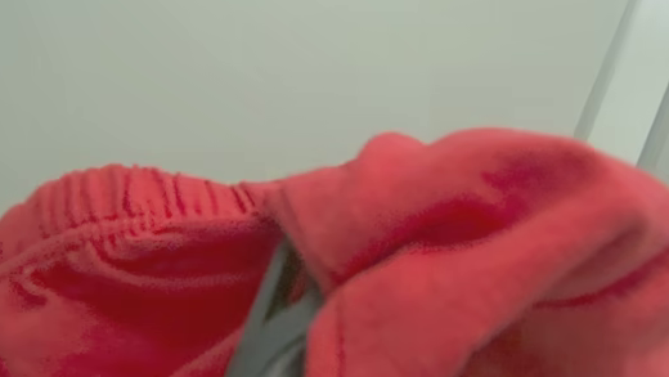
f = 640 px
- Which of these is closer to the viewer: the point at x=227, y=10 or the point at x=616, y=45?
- the point at x=227, y=10
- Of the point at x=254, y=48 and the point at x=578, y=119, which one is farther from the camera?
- the point at x=578, y=119
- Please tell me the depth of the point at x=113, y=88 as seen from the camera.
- 23.0in
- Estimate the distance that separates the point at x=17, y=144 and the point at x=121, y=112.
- 3.8in
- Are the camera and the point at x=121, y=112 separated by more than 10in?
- yes
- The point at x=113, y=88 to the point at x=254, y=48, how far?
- 6.2in
